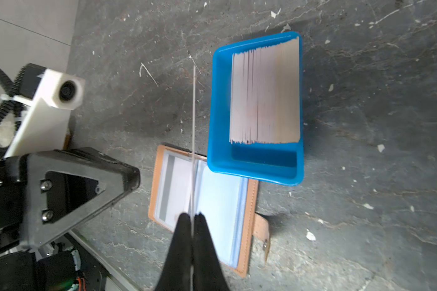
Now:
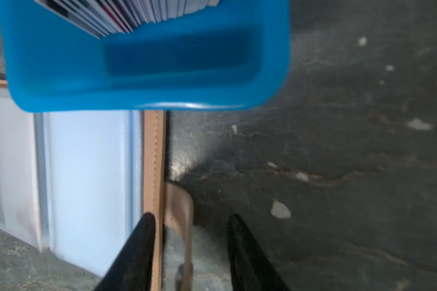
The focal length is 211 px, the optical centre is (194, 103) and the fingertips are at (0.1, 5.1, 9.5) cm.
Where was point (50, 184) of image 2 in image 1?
[196, 203]
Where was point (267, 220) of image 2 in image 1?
[304, 240]
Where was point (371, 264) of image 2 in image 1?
[353, 270]
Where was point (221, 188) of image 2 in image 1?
[282, 221]
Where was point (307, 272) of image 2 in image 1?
[323, 270]
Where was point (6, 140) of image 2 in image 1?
[177, 178]
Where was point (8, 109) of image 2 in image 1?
[182, 164]
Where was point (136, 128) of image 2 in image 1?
[244, 184]
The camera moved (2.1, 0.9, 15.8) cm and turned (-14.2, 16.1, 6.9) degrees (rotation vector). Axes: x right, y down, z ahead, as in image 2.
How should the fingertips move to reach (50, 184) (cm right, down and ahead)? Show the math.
Same point in image 1: (196, 203)
Lens distortion: small
Without the rotation = (196, 203) rotated by (14.2, -16.1, -6.9) degrees = (146, 149)
Disparity in x = 146 - 50 = 96 px
Pixels from centre = 146 - 194 = -48 px
Depth = (focal length * move right - pixels from centre * move ahead) / disparity = (211 * 2.1 - (-48) * 15.8) / 96 = (443.1 - (-758.4)) / 96 = 1201.5 / 96 = 12.5 cm
Right of the camera ~ -8.5 cm
Down from the camera ~ 4.5 cm
From the fingertips = (right, down, depth) - fingertips = (-8.5, 4.5, 12.5) - (0.1, 5.1, 9.5) = (-8.6, -0.6, 3.0) cm
Would the fingertips close on that exact spot? no
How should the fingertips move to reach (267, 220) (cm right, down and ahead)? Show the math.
Same point in image 1: (304, 240)
Lens distortion: small, but non-square pixels can throw off triangulation
Estimated depth ~ 9.3 cm
Right of the camera ~ 3.2 cm
Down from the camera ~ 4.8 cm
From the fingertips = (right, down, depth) - fingertips = (3.2, 4.8, 9.3) - (0.1, 5.1, 9.5) = (3.1, -0.3, -0.2) cm
Would the fingertips close on that exact spot? maybe
